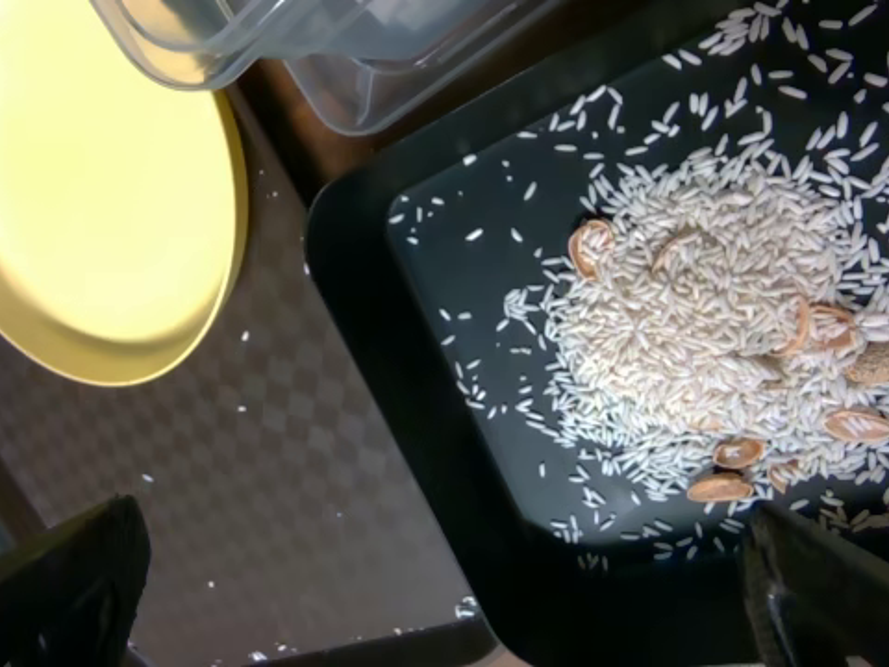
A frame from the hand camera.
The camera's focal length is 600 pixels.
Sideways and up-down adjustment to point the claw at the yellow plate located at column 76, row 163? Answer in a sentence. To aim the arm at the yellow plate located at column 76, row 163, jog it 16 cm left and 3 cm up.
Report the distance the yellow plate located at column 76, row 163 lies ahead of the fingertips along the gripper's heading. Answer in a sentence. Along the gripper's pointing direction, the yellow plate located at column 76, row 163 lies ahead of the fingertips by 20 cm.
